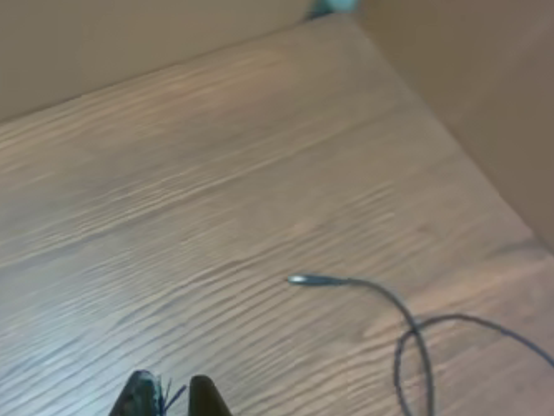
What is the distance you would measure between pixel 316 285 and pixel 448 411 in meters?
0.17

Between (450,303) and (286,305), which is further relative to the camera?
(450,303)

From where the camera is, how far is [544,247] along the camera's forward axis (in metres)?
0.67

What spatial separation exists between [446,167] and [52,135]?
46.3 cm

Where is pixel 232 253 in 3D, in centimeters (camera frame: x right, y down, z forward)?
(-4.8, 4.7, 55.9)

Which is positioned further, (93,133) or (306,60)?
(306,60)

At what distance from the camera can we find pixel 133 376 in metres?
0.45

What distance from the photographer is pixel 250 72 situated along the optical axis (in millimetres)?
680

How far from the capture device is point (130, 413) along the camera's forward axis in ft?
0.24

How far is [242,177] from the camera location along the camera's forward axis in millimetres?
605

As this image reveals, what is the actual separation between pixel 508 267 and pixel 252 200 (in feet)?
0.95

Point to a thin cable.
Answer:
(420, 356)

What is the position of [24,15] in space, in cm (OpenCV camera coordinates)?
(-23.2, -17.8, 46.5)

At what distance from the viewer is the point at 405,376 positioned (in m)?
0.55

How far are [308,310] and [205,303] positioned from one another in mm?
104

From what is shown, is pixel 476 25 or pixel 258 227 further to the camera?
pixel 476 25

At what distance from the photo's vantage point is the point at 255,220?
23.01 inches

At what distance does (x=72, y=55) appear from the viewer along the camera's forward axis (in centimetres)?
54.2
